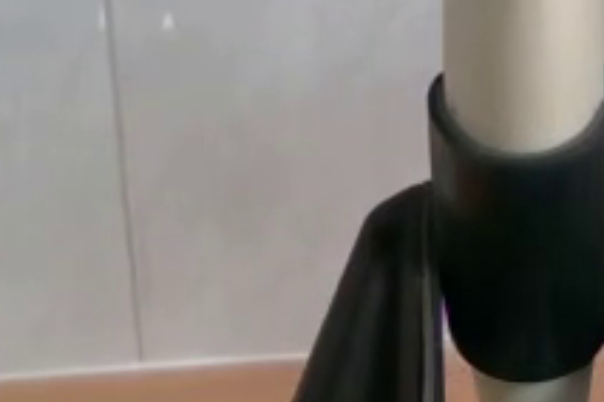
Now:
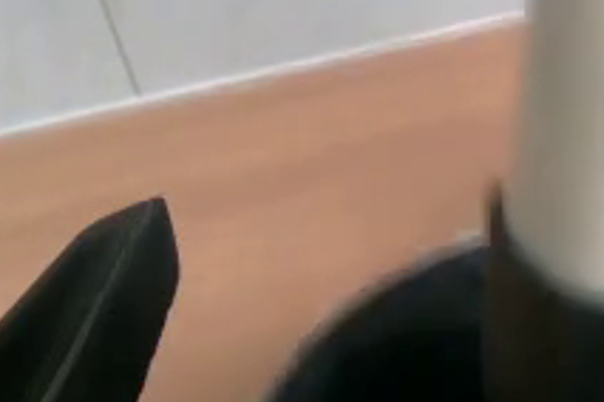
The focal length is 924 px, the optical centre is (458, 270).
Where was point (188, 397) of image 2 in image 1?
out of view
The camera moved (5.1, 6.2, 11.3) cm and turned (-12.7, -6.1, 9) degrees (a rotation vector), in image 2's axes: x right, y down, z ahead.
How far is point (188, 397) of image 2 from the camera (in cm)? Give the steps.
Match in image 1: out of view, so can't triangulate
Estimated depth ≈ 42.2 cm
